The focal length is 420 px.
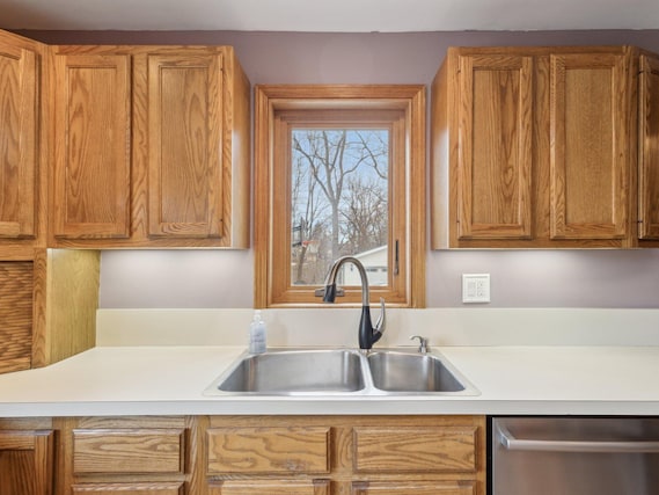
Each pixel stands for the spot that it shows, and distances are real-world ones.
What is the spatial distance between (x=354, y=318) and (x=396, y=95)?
985 mm

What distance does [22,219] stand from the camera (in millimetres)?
1394

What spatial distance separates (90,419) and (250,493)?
19.2 inches

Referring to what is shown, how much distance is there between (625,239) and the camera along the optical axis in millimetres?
1510

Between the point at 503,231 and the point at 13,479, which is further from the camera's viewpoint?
the point at 503,231

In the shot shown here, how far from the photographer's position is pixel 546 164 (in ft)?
4.94

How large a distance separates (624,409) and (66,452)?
154cm

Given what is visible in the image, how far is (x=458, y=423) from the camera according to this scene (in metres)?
1.16

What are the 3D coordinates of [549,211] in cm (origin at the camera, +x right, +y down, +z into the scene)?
(79, -13, 151)

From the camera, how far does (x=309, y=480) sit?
115cm

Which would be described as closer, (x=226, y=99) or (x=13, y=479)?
(x=13, y=479)

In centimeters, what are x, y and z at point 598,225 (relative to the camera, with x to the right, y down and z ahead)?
(96, -8, 150)

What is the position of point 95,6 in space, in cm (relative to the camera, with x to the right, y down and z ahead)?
(-93, -95, 163)

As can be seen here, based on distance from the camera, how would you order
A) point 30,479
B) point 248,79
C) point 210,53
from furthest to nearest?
1. point 248,79
2. point 210,53
3. point 30,479

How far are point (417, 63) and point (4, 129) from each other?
159 cm

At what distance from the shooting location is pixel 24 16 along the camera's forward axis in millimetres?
1692

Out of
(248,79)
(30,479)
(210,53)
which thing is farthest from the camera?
(248,79)

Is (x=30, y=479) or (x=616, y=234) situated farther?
(x=616, y=234)

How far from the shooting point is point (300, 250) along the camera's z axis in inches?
75.6

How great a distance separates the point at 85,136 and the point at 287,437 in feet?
4.06

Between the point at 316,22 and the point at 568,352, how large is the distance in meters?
1.71

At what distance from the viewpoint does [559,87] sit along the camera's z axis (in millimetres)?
1506

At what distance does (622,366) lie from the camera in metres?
1.48
